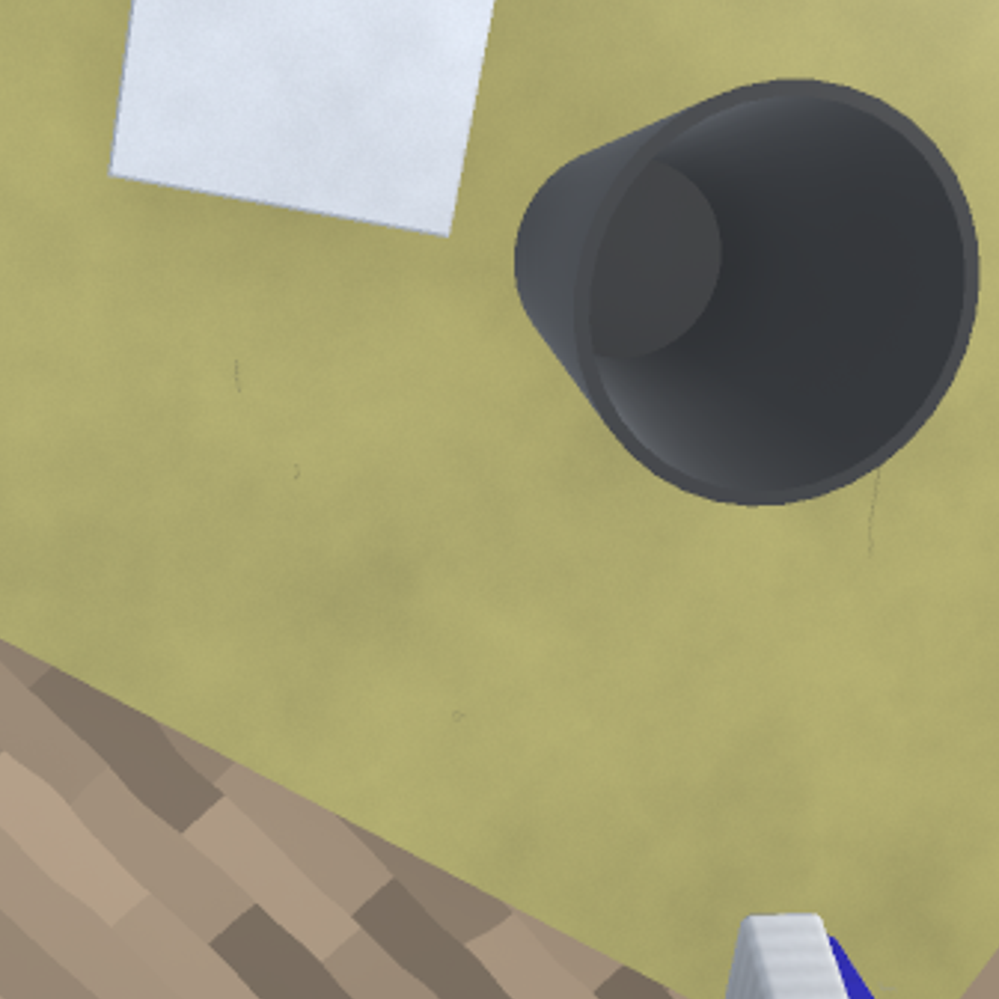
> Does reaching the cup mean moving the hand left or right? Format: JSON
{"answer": "right"}
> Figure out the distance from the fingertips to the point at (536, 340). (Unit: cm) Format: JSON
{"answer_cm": 26.1}
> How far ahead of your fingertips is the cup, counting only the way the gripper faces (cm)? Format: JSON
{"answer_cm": 23.2}
